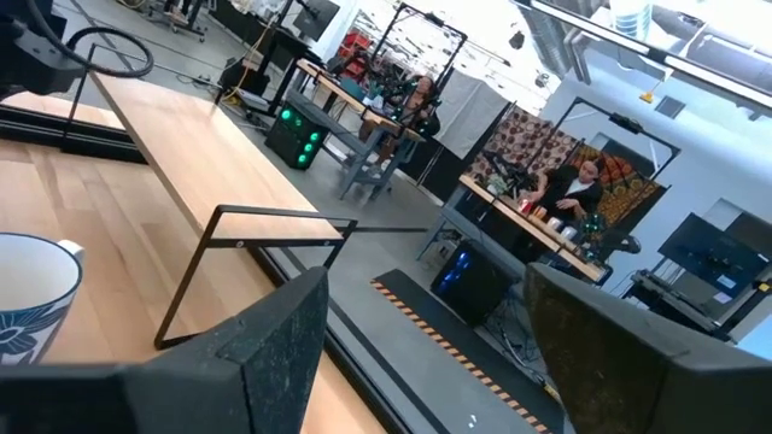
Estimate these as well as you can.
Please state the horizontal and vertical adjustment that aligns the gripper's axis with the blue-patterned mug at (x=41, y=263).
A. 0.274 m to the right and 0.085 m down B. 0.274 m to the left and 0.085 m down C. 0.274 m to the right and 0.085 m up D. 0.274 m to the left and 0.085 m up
B
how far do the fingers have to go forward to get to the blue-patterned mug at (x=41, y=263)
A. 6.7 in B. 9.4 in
A
